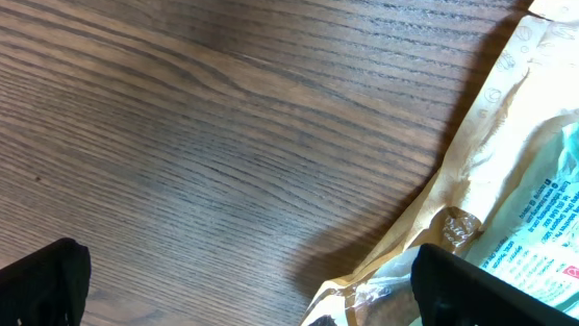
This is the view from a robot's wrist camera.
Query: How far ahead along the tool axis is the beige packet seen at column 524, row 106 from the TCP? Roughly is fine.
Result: 5 centimeters
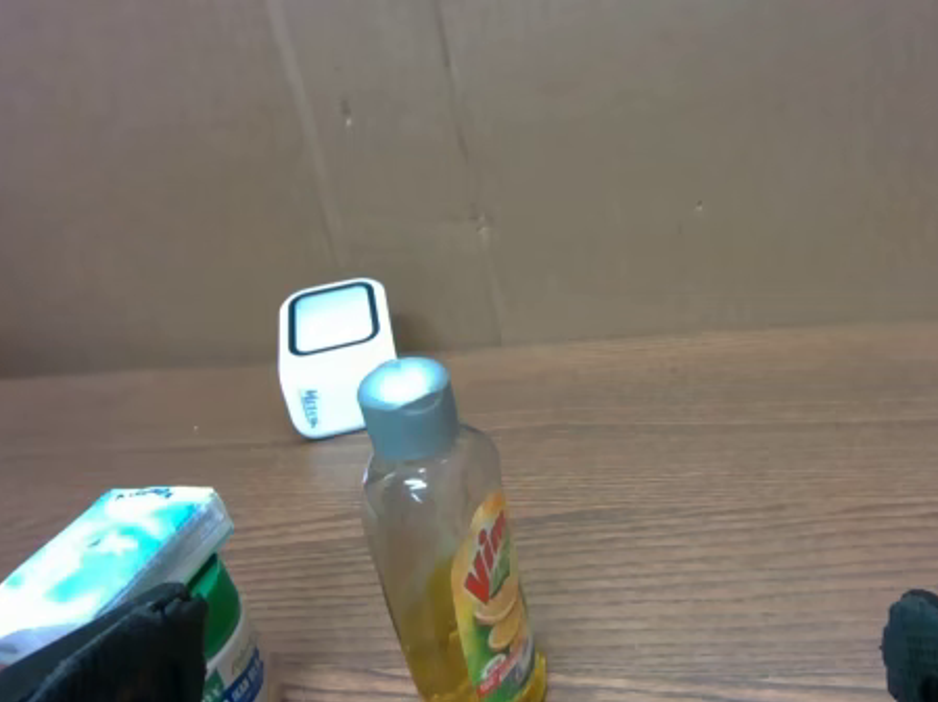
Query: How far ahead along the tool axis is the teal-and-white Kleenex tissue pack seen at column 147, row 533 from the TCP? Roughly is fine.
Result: 13 centimeters
